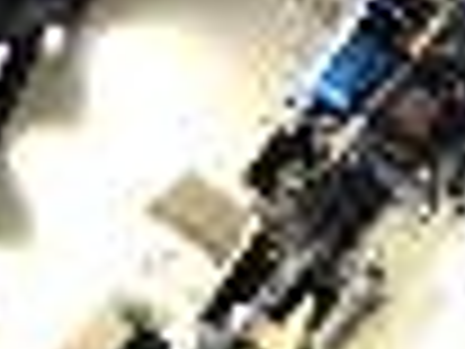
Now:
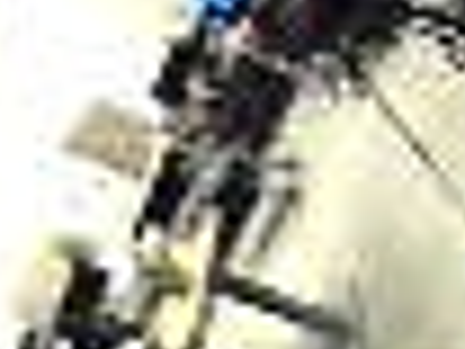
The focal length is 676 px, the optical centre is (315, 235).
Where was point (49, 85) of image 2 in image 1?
[148, 149]
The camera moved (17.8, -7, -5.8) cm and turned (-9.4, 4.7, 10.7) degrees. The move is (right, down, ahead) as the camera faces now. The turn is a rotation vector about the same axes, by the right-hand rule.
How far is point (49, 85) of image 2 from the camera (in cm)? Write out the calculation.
Same point in image 1: (148, 149)
Lens distortion: too large to triangulate
Depth ~ 575.1 cm
